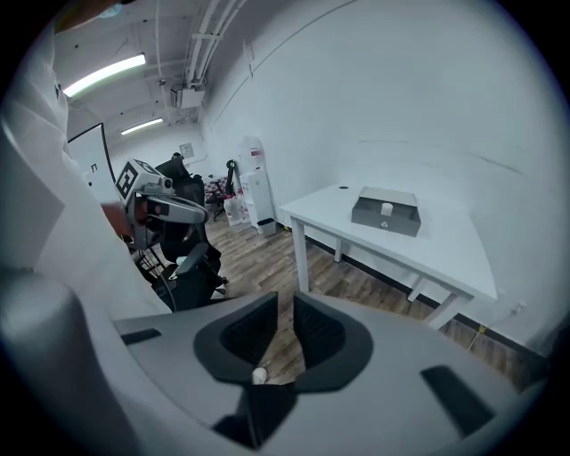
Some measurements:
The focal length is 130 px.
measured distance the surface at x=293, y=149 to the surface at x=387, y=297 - 1.51 m
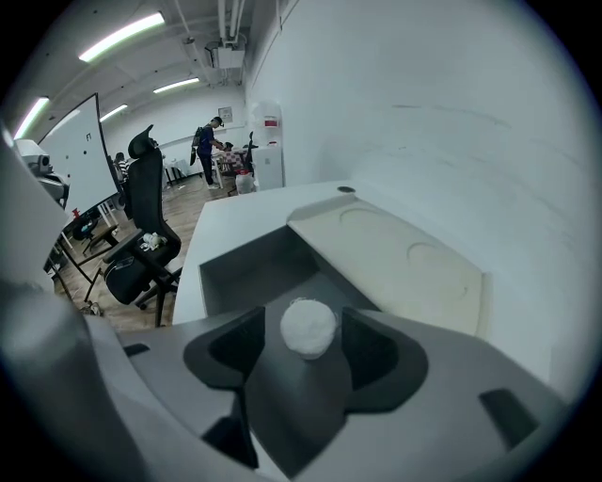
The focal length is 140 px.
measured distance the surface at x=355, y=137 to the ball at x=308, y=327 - 0.63 m
